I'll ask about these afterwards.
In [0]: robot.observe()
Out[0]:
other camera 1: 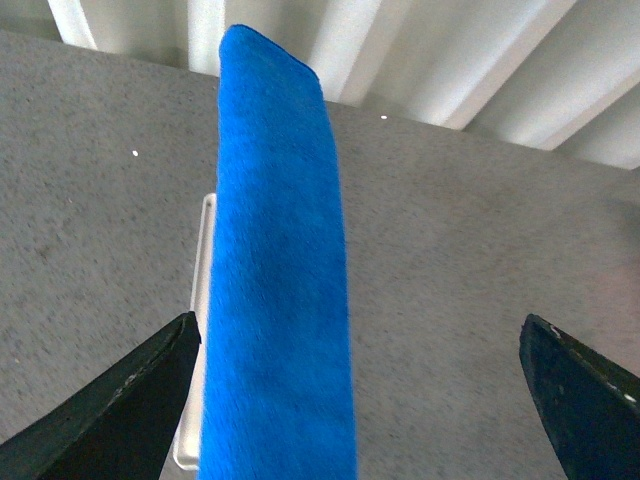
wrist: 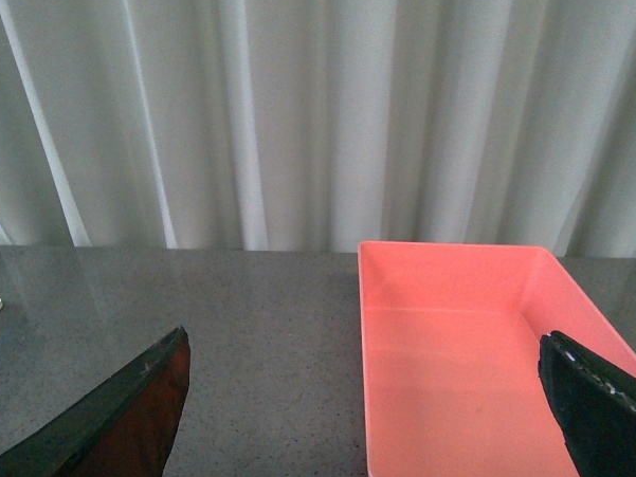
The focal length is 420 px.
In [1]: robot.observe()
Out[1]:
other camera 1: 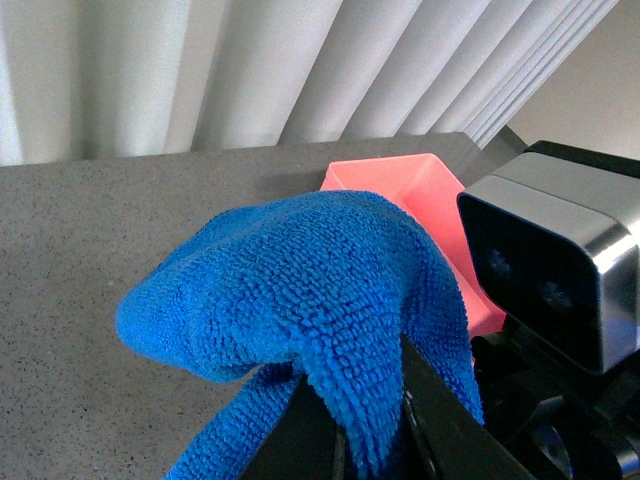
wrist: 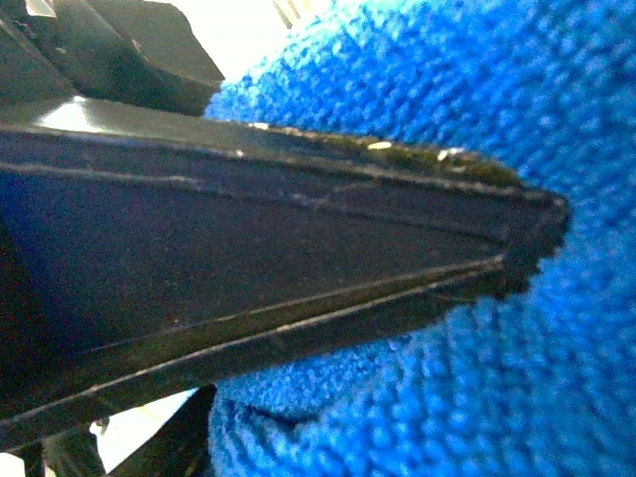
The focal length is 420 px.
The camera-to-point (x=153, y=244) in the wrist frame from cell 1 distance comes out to 6 centimeters.
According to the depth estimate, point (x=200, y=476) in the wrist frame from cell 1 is 6 centimeters from the camera.
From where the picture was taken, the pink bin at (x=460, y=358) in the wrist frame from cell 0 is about 51 centimeters away.
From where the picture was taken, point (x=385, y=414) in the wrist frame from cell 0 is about 43 centimeters away.
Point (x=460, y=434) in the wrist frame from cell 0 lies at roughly 41 centimeters from the camera.
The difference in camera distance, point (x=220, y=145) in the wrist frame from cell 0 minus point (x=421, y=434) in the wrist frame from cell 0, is 29 centimeters.
